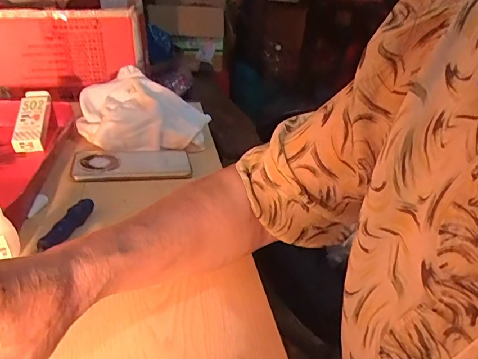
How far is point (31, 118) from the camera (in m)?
0.620
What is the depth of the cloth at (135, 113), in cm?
69.8
